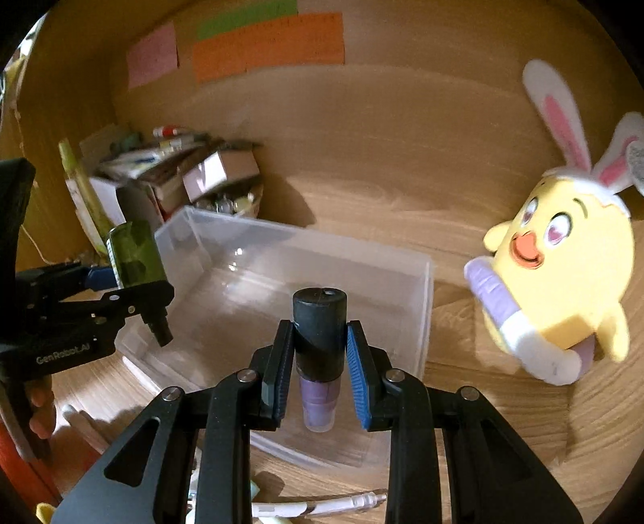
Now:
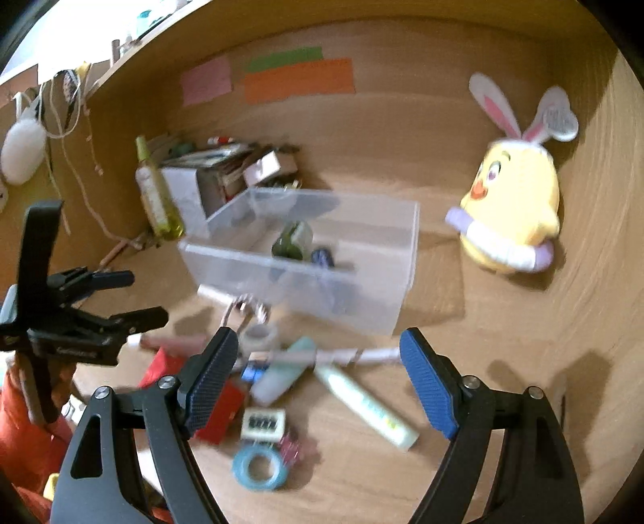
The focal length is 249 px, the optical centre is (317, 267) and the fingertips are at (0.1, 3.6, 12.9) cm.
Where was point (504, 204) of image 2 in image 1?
[563, 292]
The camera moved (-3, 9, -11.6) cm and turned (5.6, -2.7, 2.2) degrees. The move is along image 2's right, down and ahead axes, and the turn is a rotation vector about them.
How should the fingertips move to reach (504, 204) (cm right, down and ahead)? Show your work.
Match in image 1: (563, 292)
Lens distortion: too large to triangulate
Depth by eye ≈ 21.3 cm
Right of the camera ≈ 20.8 cm
Down from the camera ≈ -7.0 cm
Offset = (right, down, depth) - fingertips = (20.8, -7.0, 21.3) - (0.1, 3.6, 12.9) = (20.7, -10.6, 8.4) cm
Between the fingers? no
